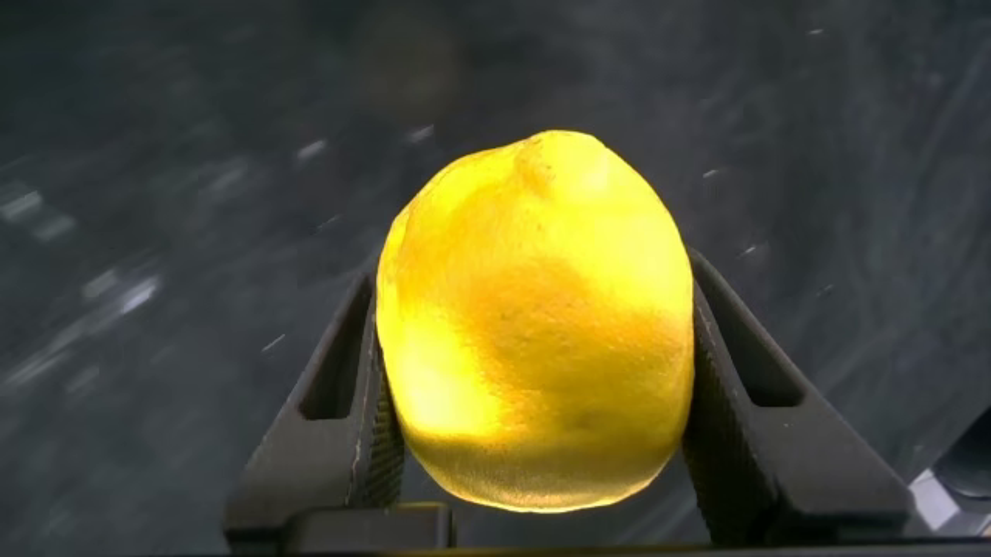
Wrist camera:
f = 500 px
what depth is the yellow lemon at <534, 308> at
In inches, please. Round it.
3in

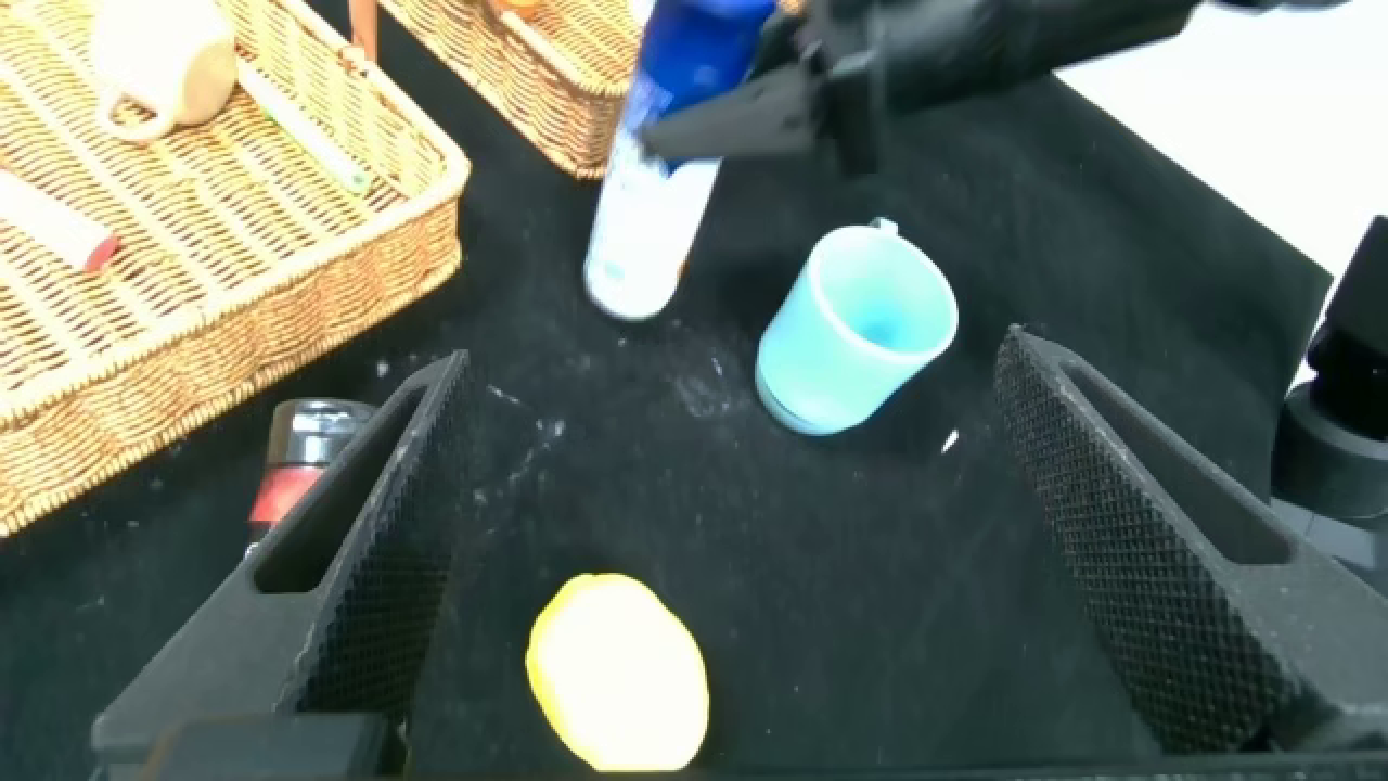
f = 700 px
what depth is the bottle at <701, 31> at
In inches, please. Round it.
10in

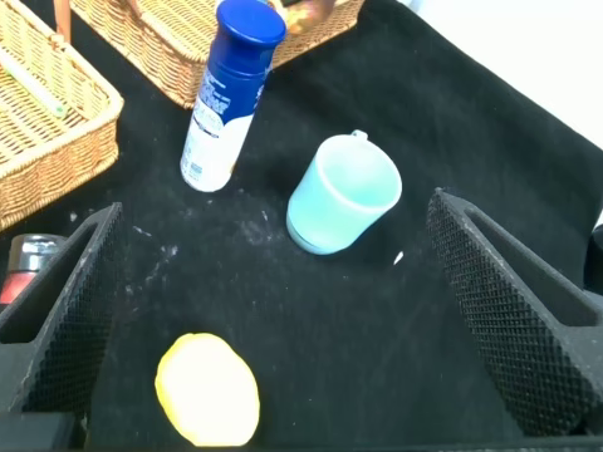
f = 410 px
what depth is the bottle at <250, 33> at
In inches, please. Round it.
10in

